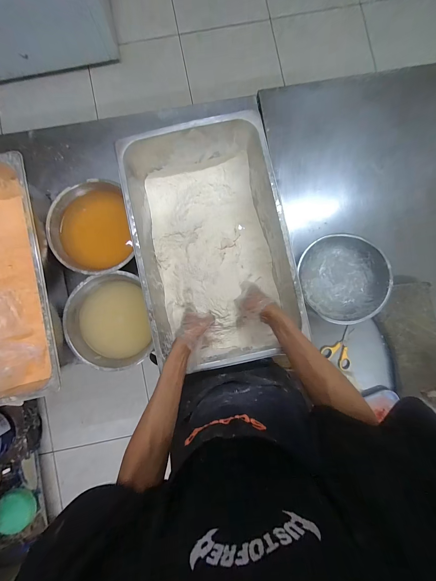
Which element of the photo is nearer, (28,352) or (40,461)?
(28,352)

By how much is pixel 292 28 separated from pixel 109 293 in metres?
2.404

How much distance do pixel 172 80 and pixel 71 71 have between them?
2.316 feet

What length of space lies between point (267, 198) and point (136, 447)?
55.2 centimetres

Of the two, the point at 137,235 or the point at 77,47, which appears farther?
the point at 77,47

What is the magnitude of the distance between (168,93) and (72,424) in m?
2.464

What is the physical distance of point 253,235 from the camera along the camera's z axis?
66.5 cm

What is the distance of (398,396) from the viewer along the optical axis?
65.4 centimetres

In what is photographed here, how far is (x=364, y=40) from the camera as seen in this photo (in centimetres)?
167.9

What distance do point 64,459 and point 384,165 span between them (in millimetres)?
2067

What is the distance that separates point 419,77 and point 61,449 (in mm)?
2276

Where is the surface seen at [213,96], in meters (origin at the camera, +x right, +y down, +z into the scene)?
(-0.031, -1.478, 1.892)

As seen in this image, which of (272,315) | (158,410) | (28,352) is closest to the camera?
(158,410)

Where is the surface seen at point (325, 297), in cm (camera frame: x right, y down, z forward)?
(29.1, 2.0, 67.6)

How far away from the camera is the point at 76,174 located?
70.4 centimetres

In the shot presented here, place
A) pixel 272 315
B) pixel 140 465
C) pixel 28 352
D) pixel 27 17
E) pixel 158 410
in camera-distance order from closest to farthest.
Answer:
pixel 140 465
pixel 158 410
pixel 272 315
pixel 28 352
pixel 27 17

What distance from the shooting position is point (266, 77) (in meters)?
1.814

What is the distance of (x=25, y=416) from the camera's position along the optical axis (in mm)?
1363

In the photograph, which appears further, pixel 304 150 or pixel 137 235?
pixel 304 150

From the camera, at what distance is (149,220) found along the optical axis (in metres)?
0.643

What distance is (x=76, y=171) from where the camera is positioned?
2.309 ft

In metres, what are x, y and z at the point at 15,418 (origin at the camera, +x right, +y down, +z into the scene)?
(-1.080, 0.680, 1.327)

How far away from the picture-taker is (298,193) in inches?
27.55
